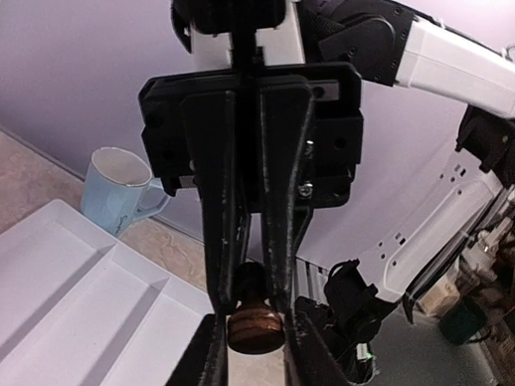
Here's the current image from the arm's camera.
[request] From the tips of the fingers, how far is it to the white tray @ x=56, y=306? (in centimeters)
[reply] It's 32 centimeters.
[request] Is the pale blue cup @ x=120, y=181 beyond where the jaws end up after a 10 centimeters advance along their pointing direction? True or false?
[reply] True
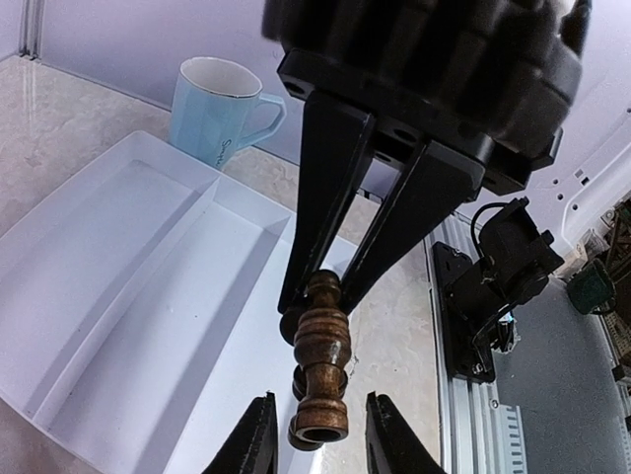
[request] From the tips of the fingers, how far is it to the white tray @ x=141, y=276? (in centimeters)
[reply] It's 21 centimeters.
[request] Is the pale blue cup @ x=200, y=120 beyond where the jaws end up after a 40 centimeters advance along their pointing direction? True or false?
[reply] False
